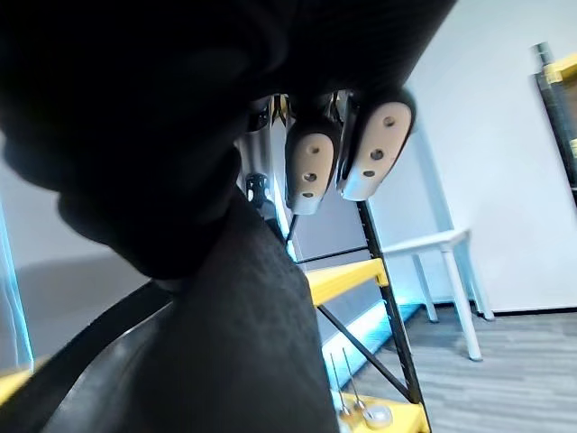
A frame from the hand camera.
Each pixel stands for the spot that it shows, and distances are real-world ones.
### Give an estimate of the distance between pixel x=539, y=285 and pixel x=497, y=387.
~0.817m

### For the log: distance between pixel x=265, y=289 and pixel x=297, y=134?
approx 0.045m

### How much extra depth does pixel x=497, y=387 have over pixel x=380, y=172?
Looks like 1.064m.

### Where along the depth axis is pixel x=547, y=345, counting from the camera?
I'd say 1.339m.

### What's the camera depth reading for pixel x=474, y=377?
Pixel x=474, y=377 sits about 1.260m away.

